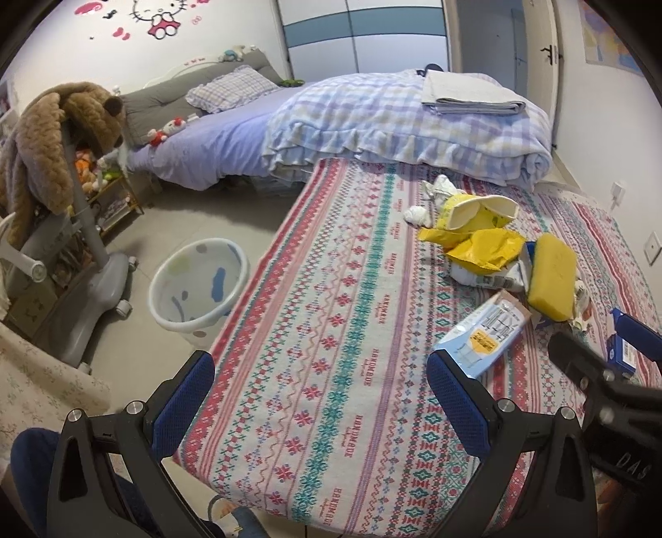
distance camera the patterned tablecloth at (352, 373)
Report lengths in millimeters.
212

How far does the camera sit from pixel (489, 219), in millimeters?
272

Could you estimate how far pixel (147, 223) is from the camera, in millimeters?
1113

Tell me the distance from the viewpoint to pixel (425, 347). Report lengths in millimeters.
217

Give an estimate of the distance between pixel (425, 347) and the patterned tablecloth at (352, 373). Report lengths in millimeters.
72

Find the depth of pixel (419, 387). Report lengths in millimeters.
192

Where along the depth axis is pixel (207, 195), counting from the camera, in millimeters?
1172

